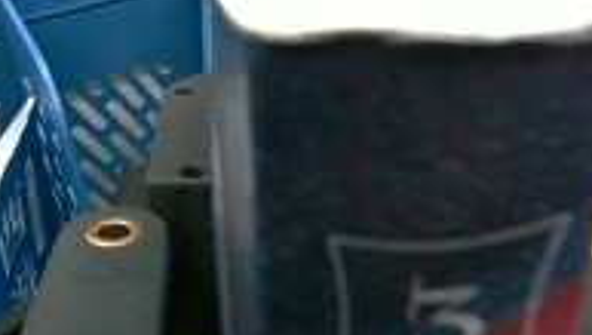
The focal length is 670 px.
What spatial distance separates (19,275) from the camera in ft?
0.746

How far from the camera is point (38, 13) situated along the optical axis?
248mm

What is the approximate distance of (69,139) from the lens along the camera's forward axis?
7.29 inches

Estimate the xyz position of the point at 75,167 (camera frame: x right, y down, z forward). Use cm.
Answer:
(-6.4, 0.0, 18.7)

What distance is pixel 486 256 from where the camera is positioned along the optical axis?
4.5cm

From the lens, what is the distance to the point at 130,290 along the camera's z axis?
6.7 centimetres

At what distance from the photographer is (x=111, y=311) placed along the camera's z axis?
63 mm

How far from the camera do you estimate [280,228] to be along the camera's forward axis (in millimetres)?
43

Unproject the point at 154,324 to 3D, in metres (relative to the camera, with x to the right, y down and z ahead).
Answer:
(-0.013, 0.015, 0.063)

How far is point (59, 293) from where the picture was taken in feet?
0.215

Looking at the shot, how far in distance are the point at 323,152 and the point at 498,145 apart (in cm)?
1.1

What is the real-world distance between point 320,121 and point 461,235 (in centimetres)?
1.3

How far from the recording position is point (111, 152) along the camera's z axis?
302 millimetres

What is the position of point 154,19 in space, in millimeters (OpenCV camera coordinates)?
(-60, -62, 275)

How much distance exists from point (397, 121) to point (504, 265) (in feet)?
0.044
